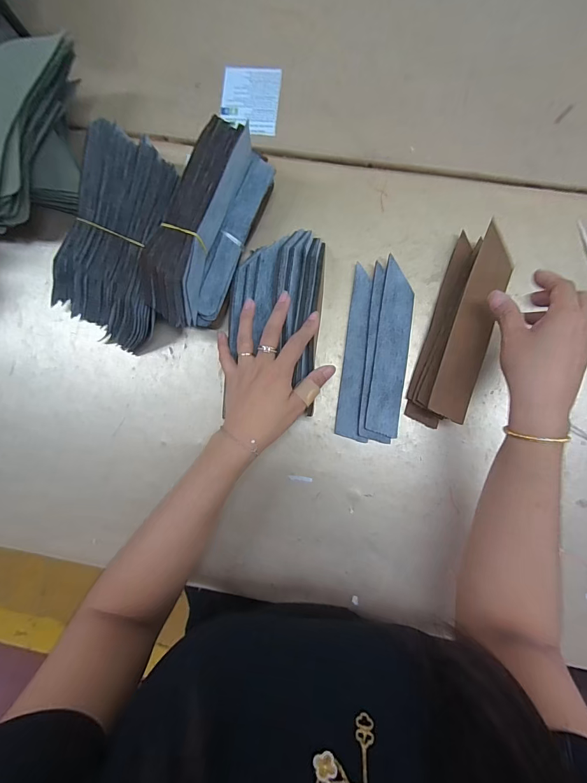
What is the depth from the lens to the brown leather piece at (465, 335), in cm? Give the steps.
Edge pixels: (501, 236), (443, 418)
True size across the line of sight ≈ 19.8 cm
Apparent size = sqrt((501 - 443)^2 + (418 - 236)^2) = 191 px
Focal length ≈ 360 px
Depth = focal length * true size / apparent size = 360 * 19.8 / 191 = 37.3 cm
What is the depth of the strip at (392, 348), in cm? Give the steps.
Edge pixels: (402, 272), (379, 440)
True size across the line of sight ≈ 19.4 cm
Apparent size = sqrt((402 - 379)^2 + (440 - 272)^2) = 170 px
Depth = focal length * true size / apparent size = 360 * 19.4 / 170 = 41.1 cm
